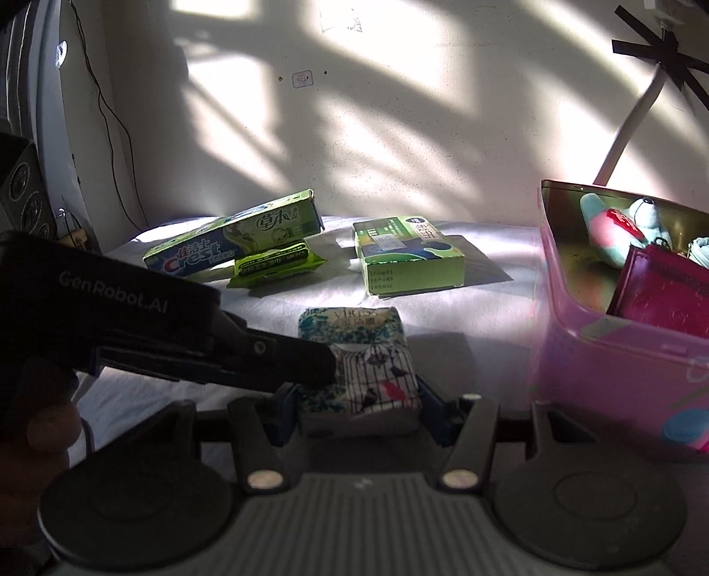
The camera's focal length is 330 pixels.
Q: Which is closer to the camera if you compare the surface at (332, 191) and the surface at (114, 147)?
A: The surface at (332, 191).
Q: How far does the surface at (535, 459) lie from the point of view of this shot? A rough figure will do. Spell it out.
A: Two inches.
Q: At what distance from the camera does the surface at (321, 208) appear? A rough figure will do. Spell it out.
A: Twenty inches.
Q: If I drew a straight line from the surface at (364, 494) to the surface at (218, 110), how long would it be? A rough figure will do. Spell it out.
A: Twenty-four inches.
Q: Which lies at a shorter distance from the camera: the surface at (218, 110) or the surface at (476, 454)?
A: The surface at (476, 454).
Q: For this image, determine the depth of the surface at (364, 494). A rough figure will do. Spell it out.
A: Two inches.
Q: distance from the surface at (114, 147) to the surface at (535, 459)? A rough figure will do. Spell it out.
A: Thirty-seven inches.
